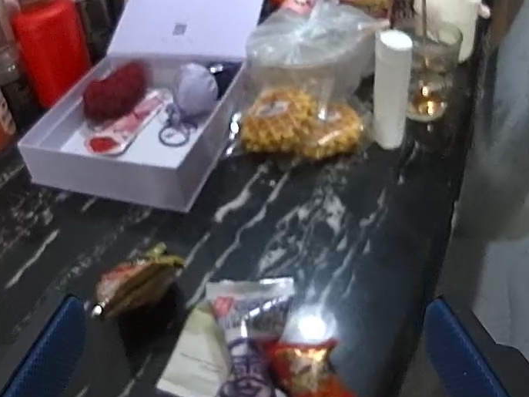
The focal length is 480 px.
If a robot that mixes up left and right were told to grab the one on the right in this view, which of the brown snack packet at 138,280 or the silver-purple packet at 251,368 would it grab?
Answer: the brown snack packet
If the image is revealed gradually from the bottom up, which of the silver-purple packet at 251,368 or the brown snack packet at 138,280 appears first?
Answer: the silver-purple packet
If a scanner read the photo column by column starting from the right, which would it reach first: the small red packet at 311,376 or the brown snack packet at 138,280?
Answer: the small red packet
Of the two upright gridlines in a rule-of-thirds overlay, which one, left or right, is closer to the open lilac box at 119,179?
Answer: left
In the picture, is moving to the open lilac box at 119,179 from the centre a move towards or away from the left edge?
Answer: towards
